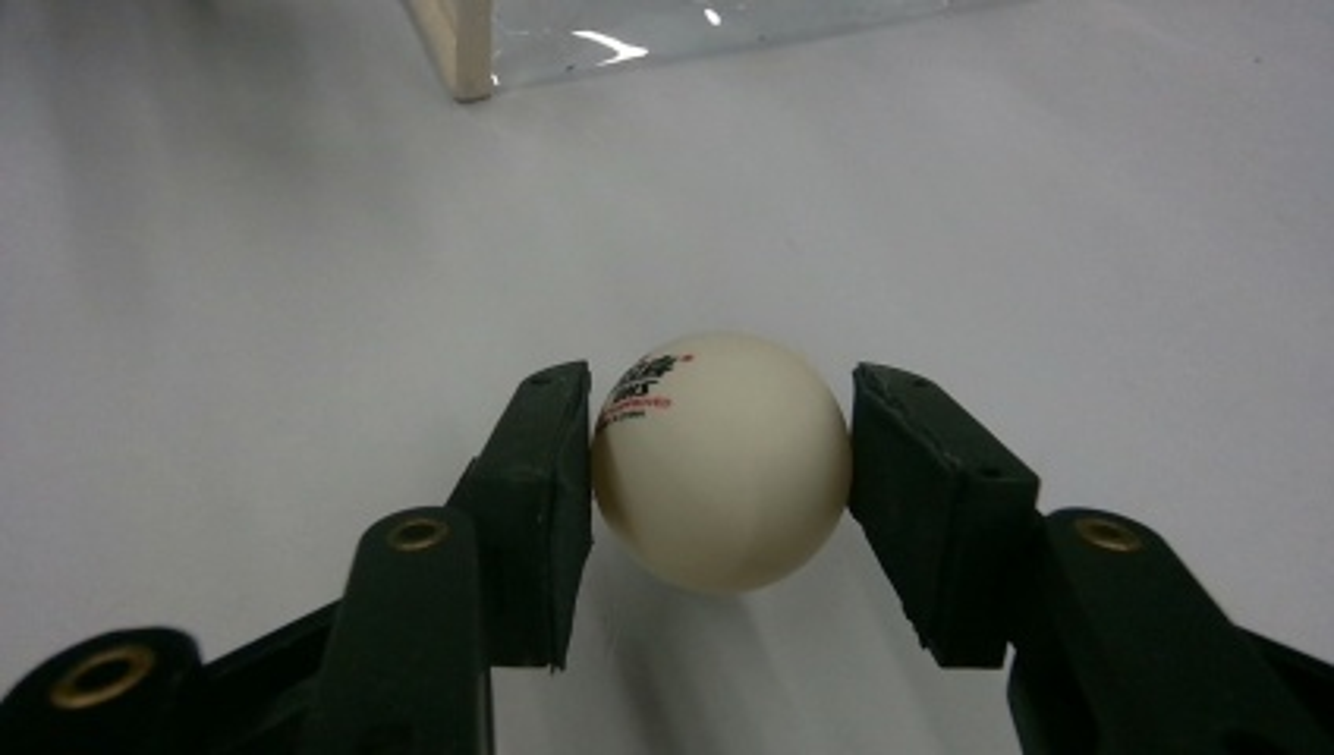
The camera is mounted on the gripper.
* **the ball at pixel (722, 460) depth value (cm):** 7.5
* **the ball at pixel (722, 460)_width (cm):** 3.2
